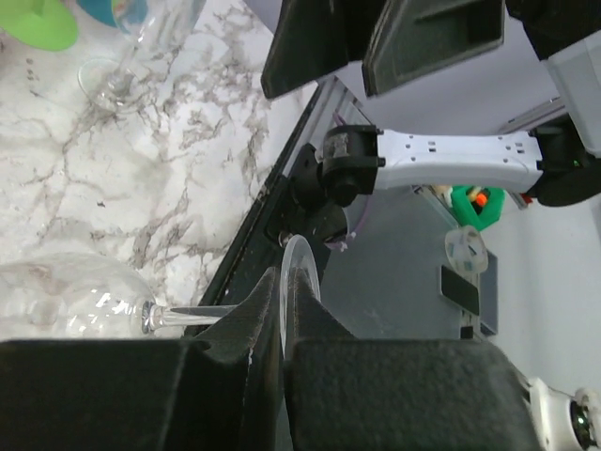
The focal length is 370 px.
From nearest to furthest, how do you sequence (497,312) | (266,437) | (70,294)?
(266,437), (70,294), (497,312)

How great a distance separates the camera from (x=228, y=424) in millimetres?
56

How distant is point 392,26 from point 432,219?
73.3 cm

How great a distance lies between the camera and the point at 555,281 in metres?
2.297

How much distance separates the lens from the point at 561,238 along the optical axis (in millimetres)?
2433

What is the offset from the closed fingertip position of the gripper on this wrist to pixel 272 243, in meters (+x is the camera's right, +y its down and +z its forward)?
(-0.035, 0.000, 0.349)

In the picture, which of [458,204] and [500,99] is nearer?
[500,99]

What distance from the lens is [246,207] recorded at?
0.487 metres

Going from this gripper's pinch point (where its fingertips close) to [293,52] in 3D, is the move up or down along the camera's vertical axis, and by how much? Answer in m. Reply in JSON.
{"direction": "up", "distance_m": 0.119}

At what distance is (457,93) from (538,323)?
209.5 cm

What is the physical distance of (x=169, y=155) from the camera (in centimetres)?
43.3

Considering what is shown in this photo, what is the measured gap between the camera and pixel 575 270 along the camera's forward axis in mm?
2247

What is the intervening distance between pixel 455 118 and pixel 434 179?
0.346 m

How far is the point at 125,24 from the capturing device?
12.47 inches

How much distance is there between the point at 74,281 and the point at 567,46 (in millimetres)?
447

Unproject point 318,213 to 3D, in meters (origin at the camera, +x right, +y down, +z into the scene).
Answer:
(0.023, -0.025, 0.554)

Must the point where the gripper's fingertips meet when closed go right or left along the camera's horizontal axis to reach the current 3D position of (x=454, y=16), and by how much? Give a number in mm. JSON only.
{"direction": "right", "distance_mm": 77}

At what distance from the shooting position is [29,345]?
0.109 feet

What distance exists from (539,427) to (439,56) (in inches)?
36.48

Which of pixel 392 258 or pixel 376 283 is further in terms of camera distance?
pixel 392 258

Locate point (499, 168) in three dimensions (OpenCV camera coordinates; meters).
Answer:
(0.229, -0.072, 0.429)

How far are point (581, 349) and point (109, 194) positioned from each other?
96.21 inches

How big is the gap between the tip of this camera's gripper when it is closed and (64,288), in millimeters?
267

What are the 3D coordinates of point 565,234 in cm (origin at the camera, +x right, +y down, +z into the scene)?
(174.8, 2.9, 242.7)

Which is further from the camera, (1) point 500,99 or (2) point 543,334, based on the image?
(2) point 543,334

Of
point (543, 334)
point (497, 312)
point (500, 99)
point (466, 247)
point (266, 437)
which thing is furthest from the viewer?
point (497, 312)

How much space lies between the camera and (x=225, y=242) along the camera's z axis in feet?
1.472
